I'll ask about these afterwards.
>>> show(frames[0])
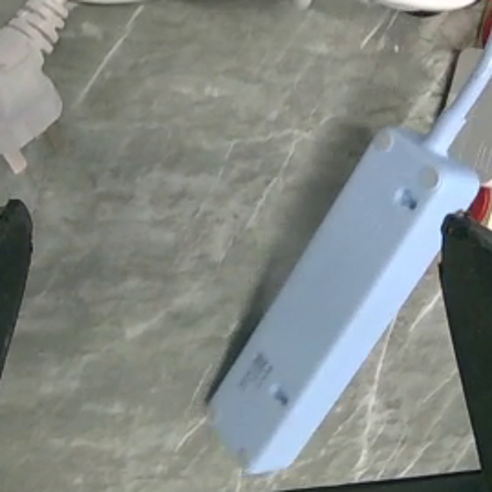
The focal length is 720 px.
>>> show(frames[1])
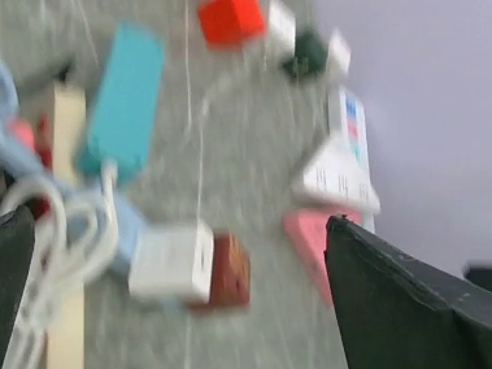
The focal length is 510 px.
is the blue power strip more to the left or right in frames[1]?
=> left
